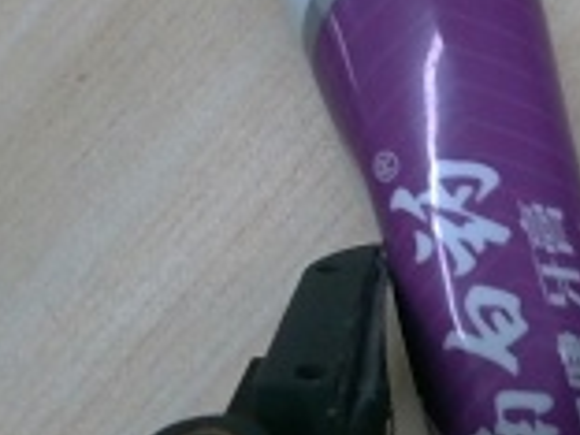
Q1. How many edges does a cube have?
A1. Twelve edges

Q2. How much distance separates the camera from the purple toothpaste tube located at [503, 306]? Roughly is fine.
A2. About 8 centimeters

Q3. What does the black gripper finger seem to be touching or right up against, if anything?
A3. The side of a purple tube

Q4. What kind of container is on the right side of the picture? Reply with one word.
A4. Tube

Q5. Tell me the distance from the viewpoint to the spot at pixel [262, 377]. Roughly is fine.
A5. About 7 centimeters

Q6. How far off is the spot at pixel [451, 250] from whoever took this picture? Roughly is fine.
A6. About 8 centimeters

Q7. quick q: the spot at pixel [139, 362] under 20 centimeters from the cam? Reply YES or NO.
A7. YES

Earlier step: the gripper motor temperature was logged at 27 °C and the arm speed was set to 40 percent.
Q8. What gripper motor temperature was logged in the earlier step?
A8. The gripper motor temperature was logged at 27 °C.

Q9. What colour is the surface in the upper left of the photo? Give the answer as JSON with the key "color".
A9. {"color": "beige"}

